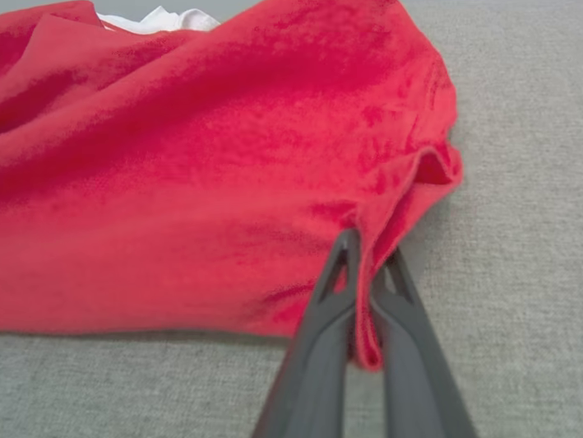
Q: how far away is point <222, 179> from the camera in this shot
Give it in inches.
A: 7.2 in
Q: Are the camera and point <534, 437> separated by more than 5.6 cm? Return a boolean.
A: True
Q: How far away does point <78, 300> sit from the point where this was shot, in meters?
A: 0.159 m
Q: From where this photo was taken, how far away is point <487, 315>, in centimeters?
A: 12.6 cm
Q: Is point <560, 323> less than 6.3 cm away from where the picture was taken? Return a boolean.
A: False
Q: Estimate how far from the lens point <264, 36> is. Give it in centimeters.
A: 18.9 cm
